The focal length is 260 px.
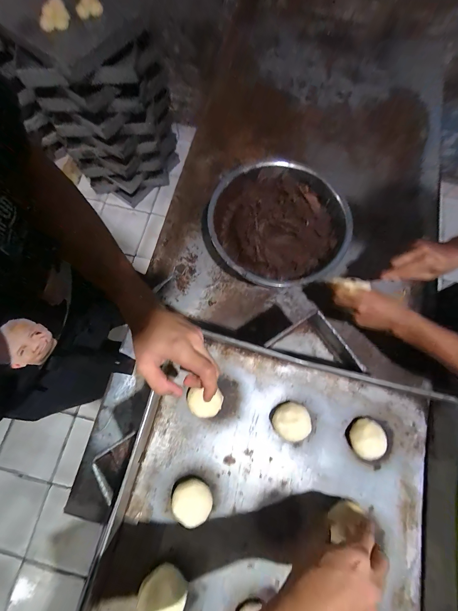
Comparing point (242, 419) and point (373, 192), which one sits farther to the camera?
point (373, 192)

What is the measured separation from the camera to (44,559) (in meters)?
1.22

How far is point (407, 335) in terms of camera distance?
50.7cm

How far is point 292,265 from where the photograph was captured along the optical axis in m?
0.66

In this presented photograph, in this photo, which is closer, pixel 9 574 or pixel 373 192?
pixel 373 192

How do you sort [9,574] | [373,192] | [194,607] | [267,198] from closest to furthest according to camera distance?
1. [194,607]
2. [267,198]
3. [373,192]
4. [9,574]

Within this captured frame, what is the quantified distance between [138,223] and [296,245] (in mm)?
1373

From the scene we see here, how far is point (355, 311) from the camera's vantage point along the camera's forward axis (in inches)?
21.51

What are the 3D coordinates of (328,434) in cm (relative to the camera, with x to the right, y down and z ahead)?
(16.2, 20.9, 42.7)

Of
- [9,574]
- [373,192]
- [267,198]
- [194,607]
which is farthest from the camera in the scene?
[9,574]

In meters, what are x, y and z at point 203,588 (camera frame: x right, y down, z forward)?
(-0.034, 0.386, 0.359)

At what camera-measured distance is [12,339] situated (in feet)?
1.00

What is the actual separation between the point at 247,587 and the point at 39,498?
140.5cm

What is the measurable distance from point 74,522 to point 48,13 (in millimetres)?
2279

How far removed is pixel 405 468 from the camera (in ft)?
1.37

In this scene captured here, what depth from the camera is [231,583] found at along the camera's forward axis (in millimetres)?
381

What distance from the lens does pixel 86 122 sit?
1.25 m

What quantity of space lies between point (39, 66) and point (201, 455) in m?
1.59

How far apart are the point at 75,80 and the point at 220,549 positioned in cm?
164.8

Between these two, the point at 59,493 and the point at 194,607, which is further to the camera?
the point at 59,493

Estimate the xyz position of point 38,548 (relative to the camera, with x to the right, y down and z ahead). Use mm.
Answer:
(-888, 1129, 1224)

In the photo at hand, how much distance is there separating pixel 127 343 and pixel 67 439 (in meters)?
1.05

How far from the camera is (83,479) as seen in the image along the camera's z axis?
597 mm
